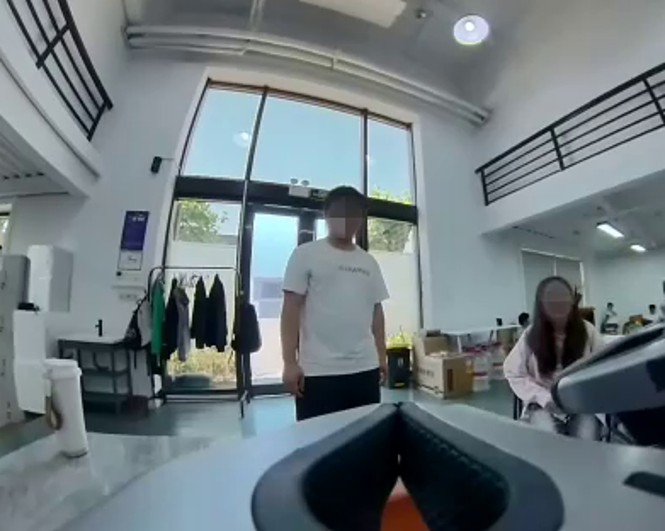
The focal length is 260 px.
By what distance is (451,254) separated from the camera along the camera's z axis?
374.3cm

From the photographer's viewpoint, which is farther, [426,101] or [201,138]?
[426,101]

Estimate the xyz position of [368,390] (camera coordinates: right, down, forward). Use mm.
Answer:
(146, 577, 1093)

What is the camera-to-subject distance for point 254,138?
359.5 centimetres

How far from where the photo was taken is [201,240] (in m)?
3.236

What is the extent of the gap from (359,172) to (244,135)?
179.3 cm

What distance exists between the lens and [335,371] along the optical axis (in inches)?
41.92

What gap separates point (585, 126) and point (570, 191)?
1008 millimetres

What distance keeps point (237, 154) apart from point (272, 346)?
8.667ft

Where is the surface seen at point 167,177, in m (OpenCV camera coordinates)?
(-2.034, -1.061, 2.957)

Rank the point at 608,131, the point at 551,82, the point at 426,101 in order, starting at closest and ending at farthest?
the point at 608,131 → the point at 551,82 → the point at 426,101

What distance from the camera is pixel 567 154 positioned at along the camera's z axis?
246.5 centimetres

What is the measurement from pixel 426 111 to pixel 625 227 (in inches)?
180.78

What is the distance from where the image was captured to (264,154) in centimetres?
361.6

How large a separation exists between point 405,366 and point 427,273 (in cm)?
141.8

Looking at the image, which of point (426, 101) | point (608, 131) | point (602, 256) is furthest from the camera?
point (602, 256)

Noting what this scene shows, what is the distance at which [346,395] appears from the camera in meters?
1.056

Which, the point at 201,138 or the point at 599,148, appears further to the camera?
the point at 201,138

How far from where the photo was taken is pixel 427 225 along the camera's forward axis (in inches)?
146.74

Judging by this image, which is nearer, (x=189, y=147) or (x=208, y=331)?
(x=208, y=331)

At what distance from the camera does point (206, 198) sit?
3294mm

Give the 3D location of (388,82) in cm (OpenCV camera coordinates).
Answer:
(76.3, -299.0, 364.9)

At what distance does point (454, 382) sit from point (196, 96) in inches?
199.93
